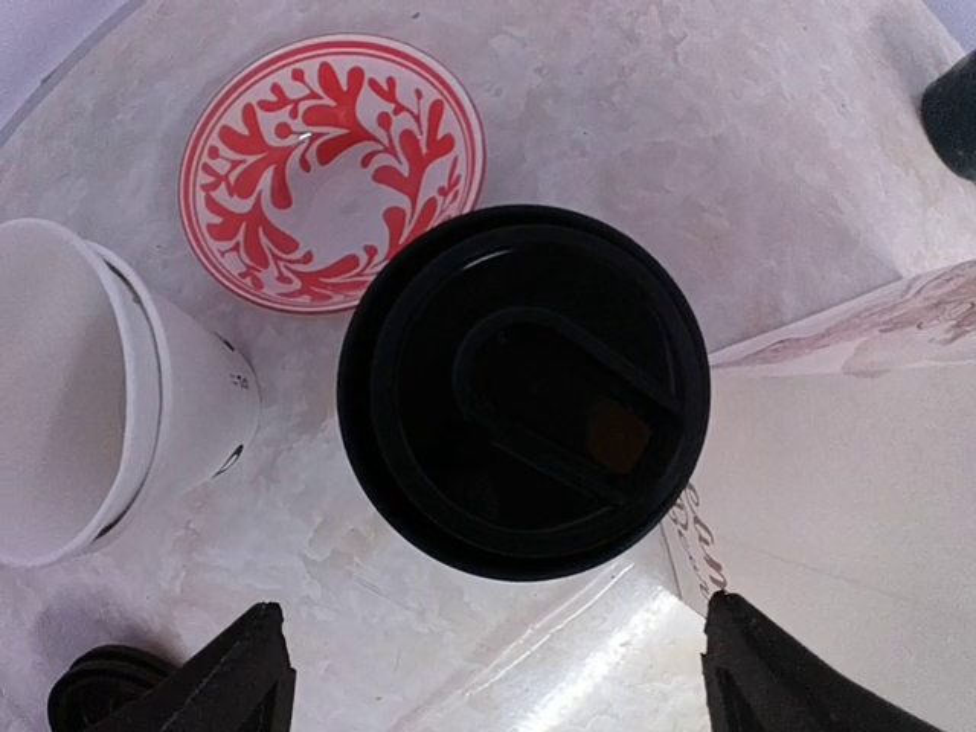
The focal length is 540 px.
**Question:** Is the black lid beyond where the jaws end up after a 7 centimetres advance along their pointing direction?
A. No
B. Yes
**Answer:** A

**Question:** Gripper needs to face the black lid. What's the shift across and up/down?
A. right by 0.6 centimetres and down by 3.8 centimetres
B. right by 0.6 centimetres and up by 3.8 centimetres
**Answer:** B

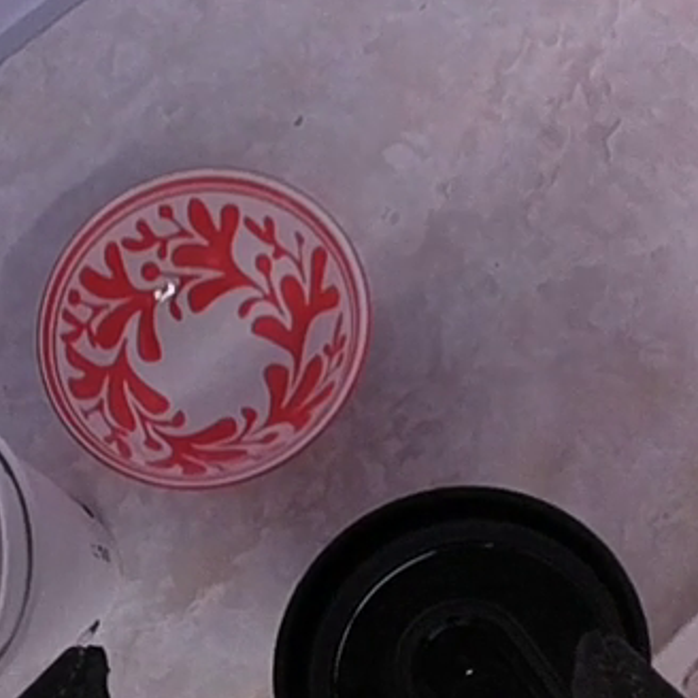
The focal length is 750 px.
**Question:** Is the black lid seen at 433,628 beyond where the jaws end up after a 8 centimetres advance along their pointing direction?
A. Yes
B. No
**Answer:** B

